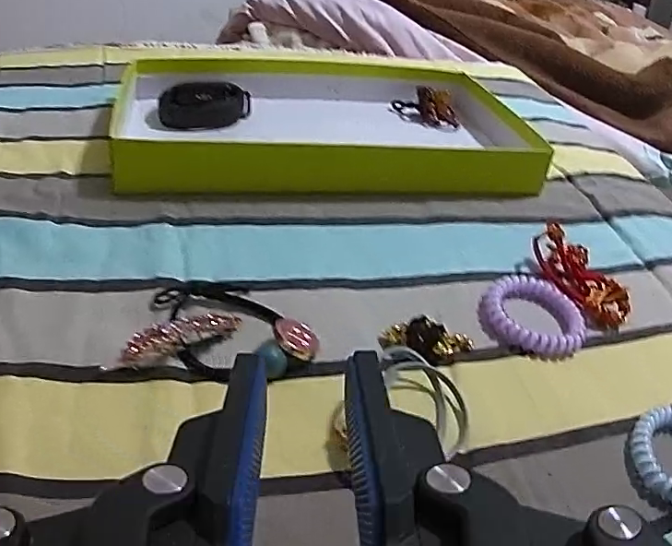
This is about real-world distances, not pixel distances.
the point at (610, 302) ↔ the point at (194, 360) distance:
20.7 cm
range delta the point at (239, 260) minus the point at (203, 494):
19.4 cm
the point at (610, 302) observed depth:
27.3 cm
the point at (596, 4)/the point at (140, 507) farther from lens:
the point at (596, 4)
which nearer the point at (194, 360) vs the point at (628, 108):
the point at (194, 360)
